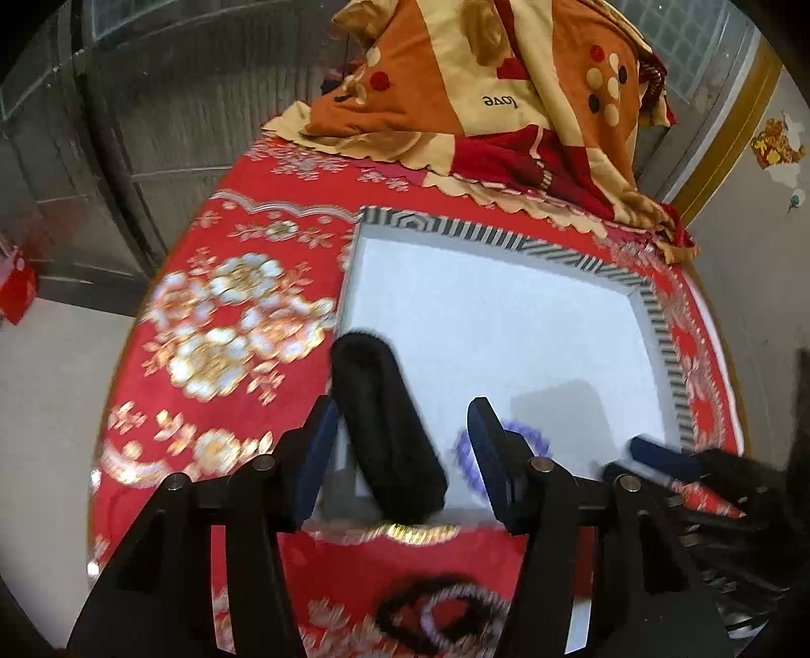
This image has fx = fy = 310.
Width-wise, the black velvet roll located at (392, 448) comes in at 3.8 cm.
